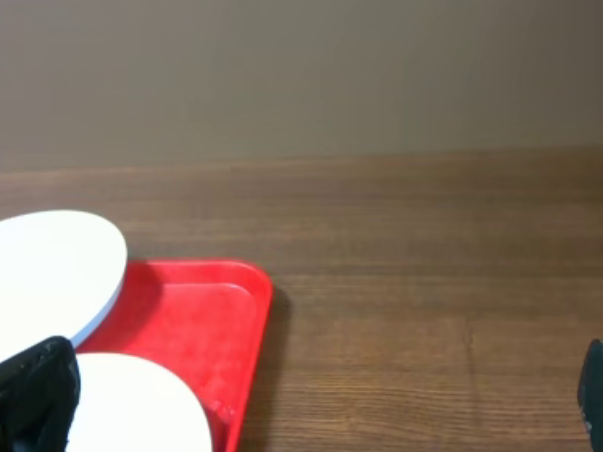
how far till the fingertips are even with the plate at (20, 284) -> It's 0.267 m.
Estimate the left/right move needed to align the gripper with the large red rectangular plastic tray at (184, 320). -> Something like 0.106 m to the left.
Advance the TCP 0.5 m along its approach direction: would it remain short of the large red rectangular plastic tray? Return a boolean. -> false
You're trying to reach the plate at (20, 284). Move left or right? -> Hmm, left.
